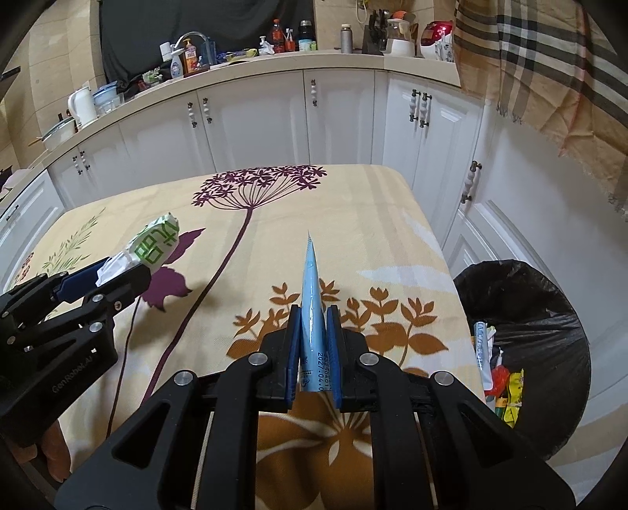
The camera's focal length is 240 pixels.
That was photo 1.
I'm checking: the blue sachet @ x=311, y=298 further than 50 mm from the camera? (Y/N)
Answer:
Y
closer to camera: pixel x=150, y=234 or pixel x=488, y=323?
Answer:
pixel x=150, y=234
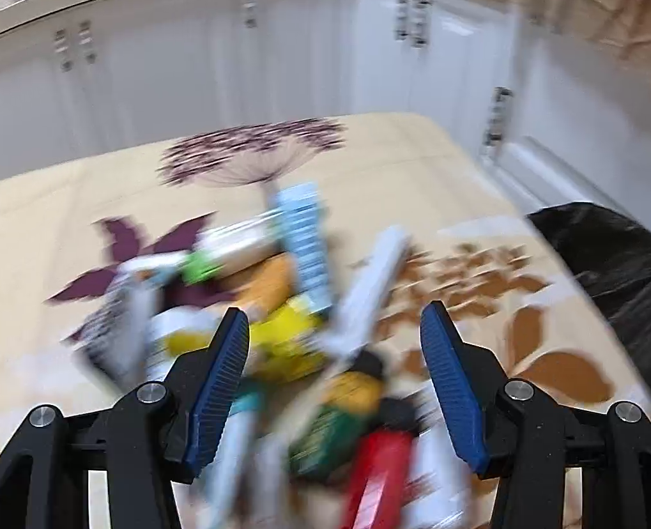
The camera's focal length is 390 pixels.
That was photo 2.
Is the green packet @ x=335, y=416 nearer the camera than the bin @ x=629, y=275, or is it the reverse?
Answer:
the green packet
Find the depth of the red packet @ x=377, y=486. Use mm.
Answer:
approximately 135 mm
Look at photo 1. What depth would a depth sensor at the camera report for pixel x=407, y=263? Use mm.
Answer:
approximately 179 mm
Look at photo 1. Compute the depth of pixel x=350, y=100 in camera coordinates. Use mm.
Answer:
approximately 856 mm
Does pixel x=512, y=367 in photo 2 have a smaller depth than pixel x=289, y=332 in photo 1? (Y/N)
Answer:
N
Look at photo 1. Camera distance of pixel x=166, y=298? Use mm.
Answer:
approximately 169 mm
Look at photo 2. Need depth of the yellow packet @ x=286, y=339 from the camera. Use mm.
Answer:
approximately 183 mm
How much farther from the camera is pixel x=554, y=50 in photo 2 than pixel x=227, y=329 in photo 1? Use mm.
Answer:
308 mm
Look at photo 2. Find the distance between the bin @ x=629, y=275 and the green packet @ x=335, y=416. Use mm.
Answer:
approximately 428 mm
